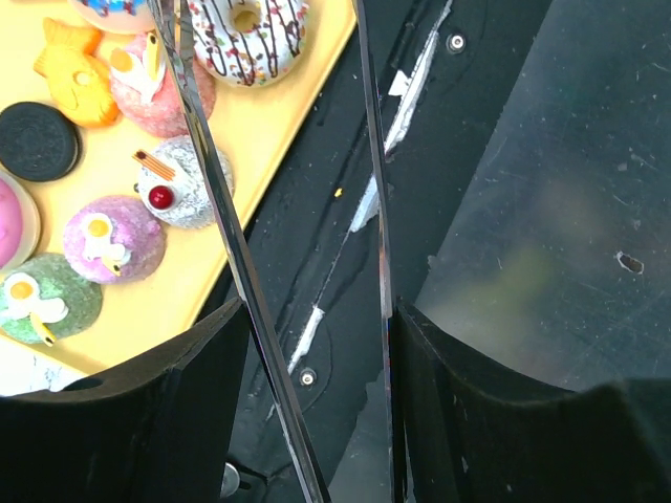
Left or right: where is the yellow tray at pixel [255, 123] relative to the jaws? Left.
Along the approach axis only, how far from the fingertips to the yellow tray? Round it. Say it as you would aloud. Fifteen centimetres.
